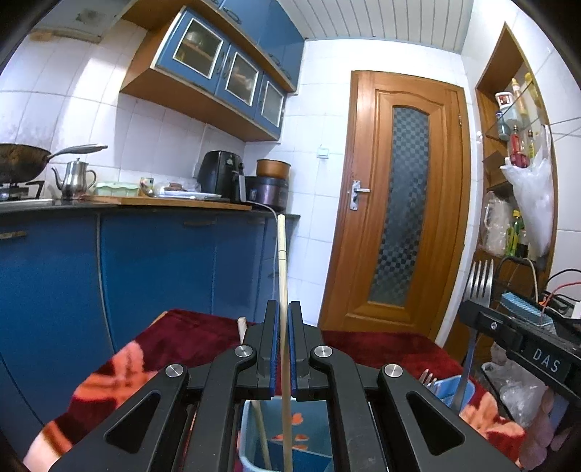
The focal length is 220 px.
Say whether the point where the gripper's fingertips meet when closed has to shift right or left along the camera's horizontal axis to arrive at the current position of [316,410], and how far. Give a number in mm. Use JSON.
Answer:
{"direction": "right", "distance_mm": 22}

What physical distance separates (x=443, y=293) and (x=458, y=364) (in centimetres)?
109.8

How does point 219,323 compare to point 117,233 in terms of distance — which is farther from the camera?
point 117,233

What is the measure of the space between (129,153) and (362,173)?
1280mm

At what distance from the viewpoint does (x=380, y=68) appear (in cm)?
112.7

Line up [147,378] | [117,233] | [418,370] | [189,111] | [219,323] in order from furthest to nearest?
[189,111]
[117,233]
[219,323]
[418,370]
[147,378]

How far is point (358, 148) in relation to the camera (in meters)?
1.216

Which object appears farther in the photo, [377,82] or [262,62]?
[377,82]

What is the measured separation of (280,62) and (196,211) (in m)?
1.200

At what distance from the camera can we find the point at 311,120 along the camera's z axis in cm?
139.8

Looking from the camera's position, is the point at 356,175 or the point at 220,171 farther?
the point at 356,175

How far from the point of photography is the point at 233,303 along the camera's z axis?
3.383ft

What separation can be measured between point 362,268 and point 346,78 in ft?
4.465

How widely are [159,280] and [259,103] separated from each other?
3.782 feet

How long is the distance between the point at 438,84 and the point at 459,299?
4.799 ft

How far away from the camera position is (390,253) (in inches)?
49.43

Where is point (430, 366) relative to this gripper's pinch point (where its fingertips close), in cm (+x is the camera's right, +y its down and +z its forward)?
(25.4, 17.2, 16.1)

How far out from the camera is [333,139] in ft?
4.444

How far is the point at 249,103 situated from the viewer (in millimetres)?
1080

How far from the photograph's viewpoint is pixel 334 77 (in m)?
1.276

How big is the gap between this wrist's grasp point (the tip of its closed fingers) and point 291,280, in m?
1.472

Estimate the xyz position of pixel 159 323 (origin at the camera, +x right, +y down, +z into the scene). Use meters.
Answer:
(-0.216, 0.129, 0.327)

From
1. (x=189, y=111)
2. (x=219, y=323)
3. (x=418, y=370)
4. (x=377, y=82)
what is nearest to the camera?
(x=418, y=370)

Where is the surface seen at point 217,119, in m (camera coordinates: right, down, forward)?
(-0.404, -0.768, 1.134)

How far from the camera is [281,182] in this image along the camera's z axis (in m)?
1.354

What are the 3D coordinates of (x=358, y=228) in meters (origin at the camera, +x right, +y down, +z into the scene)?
(0.437, -0.118, 1.287)

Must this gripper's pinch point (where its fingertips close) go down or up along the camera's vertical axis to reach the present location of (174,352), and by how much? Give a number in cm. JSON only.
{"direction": "down", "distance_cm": 11.4}
